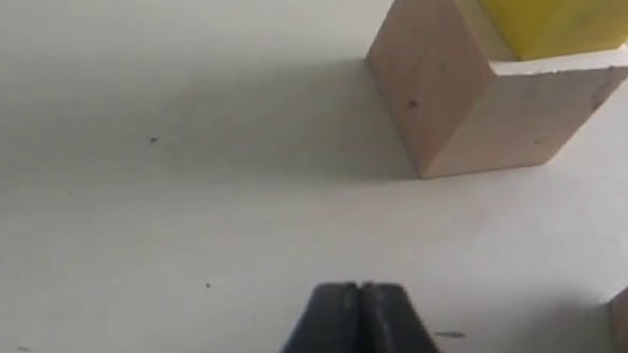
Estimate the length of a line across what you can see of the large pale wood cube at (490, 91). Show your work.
Real size ≈ 10.9 cm
Endpoints: (382, 24), (569, 140)
Size in the image = √((569 − 382)² + (140 − 24)²) = 220 px
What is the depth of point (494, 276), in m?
0.353
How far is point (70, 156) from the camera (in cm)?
31.7
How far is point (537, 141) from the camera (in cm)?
38.0
